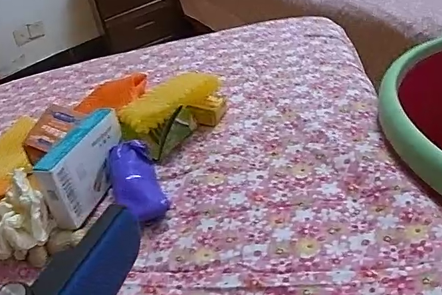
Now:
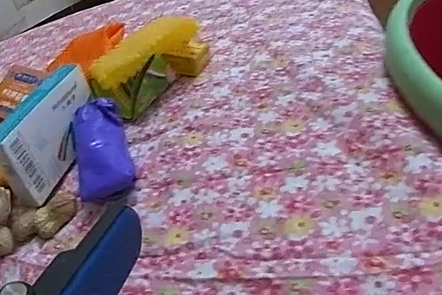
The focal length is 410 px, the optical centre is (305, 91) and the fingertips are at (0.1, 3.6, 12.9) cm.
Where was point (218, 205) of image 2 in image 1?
[240, 231]
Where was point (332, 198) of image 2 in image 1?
[334, 226]
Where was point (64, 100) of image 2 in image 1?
[100, 139]
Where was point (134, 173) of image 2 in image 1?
[166, 204]
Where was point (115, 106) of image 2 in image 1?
[147, 148]
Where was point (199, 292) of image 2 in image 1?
out of view
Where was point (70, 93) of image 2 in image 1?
[106, 134]
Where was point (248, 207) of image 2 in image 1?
[265, 233]
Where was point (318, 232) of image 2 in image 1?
[323, 252]
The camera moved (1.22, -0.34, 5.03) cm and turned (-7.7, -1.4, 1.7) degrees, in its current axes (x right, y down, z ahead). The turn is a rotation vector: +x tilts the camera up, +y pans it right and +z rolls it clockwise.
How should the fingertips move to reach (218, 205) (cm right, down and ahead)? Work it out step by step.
Same point in image 1: (240, 231)
Lens distortion: small
Corrected for the turn = (240, 231) rotated by (7.7, 1.4, -1.7) degrees = (256, 173)
Disparity in x = 256 - 218 = 38 px
Pixels from centre = 256 - 305 = -49 px
Depth = (focal length * move right - pixels from centre * move ahead) / disparity = (410 * 1.22 - (-49) * 5.03) / 38 = (500.2 - (-246.47)) / 38 = 746.67 / 38 = 19.6 cm
Right of the camera ≈ -4.4 cm
Down from the camera ≈ 5.7 cm
From the fingertips = (right, down, depth) - fingertips = (-4.4, 5.7, 19.6) - (0.1, 3.6, 12.9) = (-4.5, 2.1, 6.7) cm
If I closed now, would that point be between the fingertips? no
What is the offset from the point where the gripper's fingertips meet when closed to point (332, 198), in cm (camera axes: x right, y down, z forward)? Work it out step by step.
Same point in image 1: (334, 226)
Lens distortion: too large to triangulate
Estimated depth ≈ 18.8 cm
Right of the camera ≈ 1.3 cm
Down from the camera ≈ 5.1 cm
From the fingertips = (right, down, depth) - fingertips = (1.3, 5.1, 18.8) - (0.1, 3.6, 12.9) = (1.2, 1.5, 5.9) cm
If I closed now, would that point be between the fingertips? no
